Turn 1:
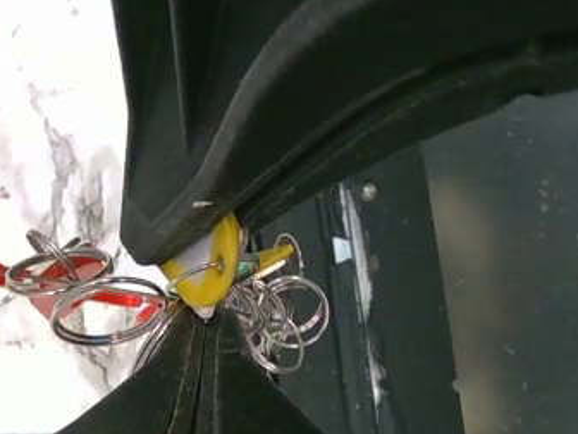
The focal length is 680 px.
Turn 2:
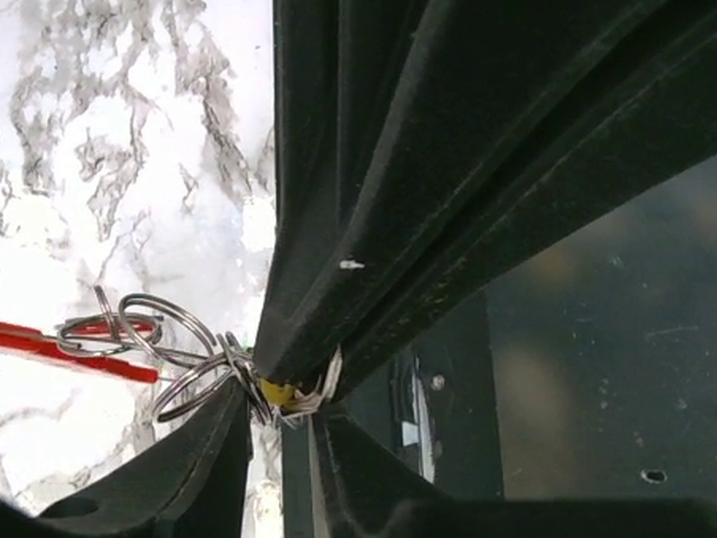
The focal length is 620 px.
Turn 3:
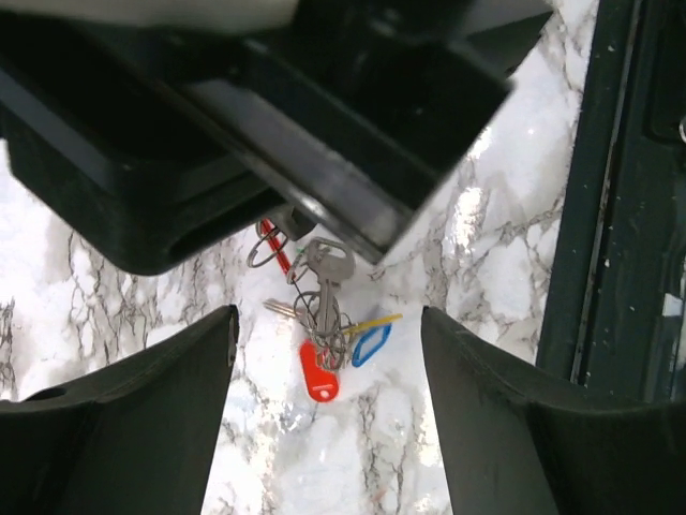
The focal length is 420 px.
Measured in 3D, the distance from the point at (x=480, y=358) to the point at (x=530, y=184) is 0.25 meters.
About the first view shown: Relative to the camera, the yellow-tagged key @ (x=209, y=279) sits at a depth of 0.12 meters.
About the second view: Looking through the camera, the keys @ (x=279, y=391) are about 0.11 meters away.
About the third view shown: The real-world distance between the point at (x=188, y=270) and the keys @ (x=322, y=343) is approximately 0.11 meters.
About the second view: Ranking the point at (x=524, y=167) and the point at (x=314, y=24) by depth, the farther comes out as the point at (x=314, y=24).
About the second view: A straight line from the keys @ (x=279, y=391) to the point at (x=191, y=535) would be 0.04 meters long.
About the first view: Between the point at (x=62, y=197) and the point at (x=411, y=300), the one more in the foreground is the point at (x=62, y=197).
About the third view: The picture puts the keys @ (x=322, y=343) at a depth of 0.30 meters.
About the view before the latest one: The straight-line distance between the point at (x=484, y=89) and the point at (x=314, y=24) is 0.05 meters.
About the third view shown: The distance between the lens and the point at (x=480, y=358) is 0.10 meters.
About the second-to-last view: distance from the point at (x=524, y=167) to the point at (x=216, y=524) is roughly 0.06 meters
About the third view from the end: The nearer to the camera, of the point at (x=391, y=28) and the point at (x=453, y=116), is the point at (x=391, y=28).
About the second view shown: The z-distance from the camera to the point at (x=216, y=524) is 0.09 meters.
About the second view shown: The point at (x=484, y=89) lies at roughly 0.06 meters from the camera.
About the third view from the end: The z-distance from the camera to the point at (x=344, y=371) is 0.42 meters.
